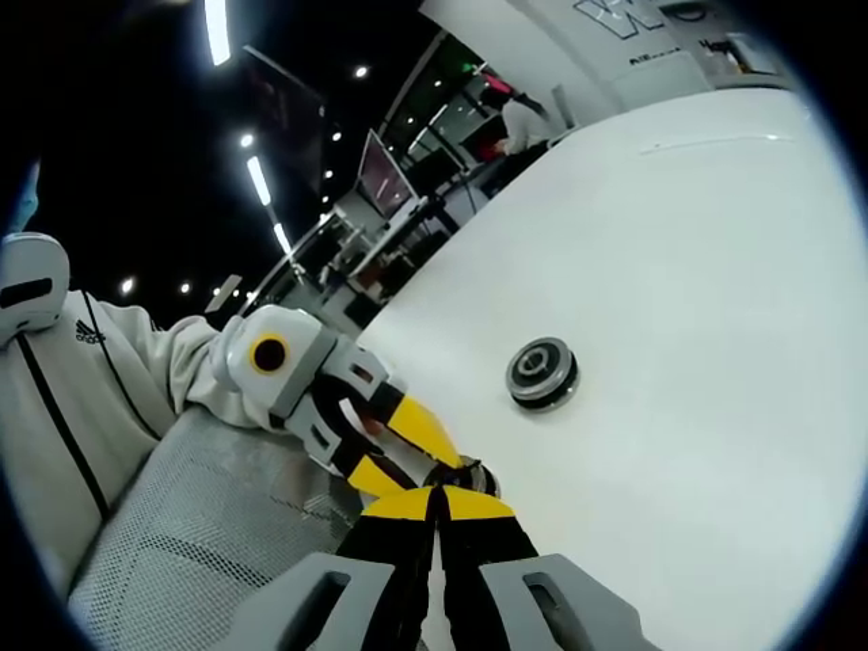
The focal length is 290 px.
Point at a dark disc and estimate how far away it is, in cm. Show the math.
Position in the image: (544, 372)
Edges: (512, 396), (570, 350)
Size in pixels = √((570 − 512)² + (396 − 350)²) = 74 px
Actual size ≈ 4.0 cm
Depth = focal length × actual size ÷ size in pixels = 290 × 4.0 ÷ 74 = 15.7 cm
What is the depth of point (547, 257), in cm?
27.5
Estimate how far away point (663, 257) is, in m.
0.153
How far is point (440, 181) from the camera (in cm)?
238.1
